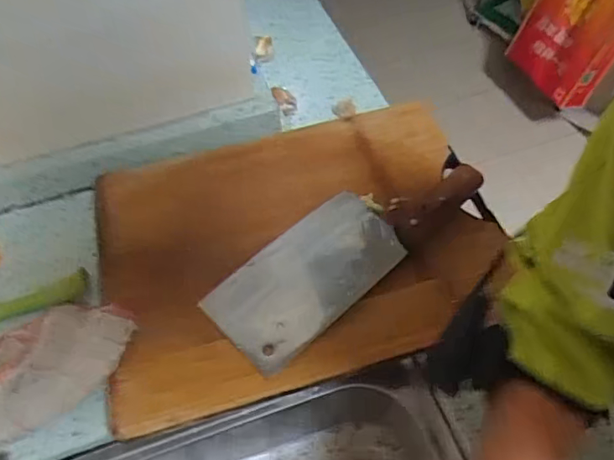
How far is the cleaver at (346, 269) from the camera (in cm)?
49.3
